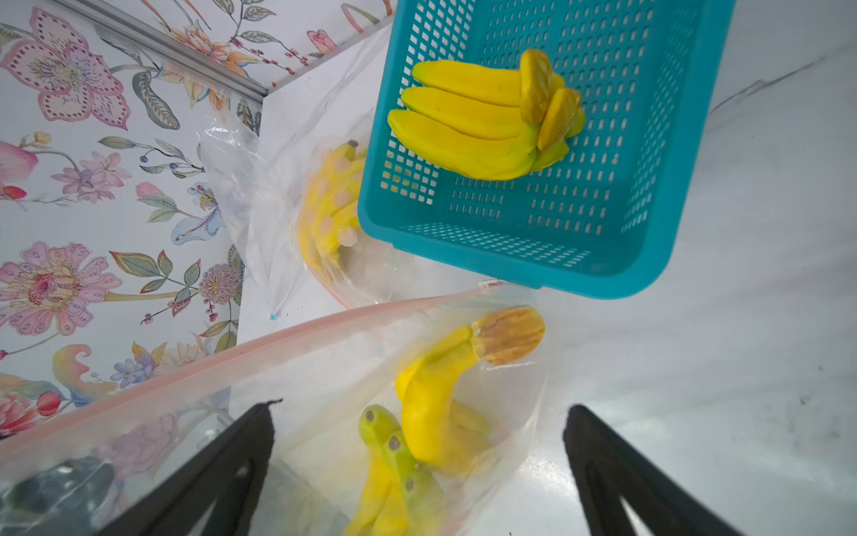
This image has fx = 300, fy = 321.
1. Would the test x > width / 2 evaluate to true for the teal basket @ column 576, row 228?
yes
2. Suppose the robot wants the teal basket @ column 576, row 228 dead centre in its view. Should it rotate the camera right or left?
right
